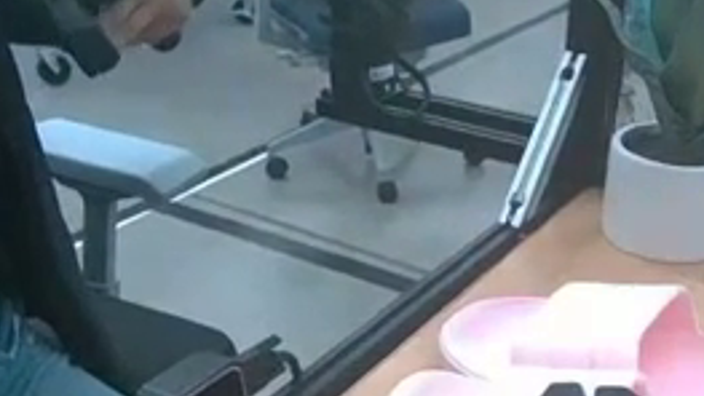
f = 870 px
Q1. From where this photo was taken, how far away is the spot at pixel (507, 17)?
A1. 387.2 cm

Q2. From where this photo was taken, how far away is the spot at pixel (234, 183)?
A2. 288.5 cm

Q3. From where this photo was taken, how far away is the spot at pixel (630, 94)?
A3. 66.3 cm

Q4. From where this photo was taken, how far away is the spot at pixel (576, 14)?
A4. 66.8 cm

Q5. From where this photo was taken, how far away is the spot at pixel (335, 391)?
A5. 48.5 cm

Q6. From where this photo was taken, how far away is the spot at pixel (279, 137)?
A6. 313.3 cm

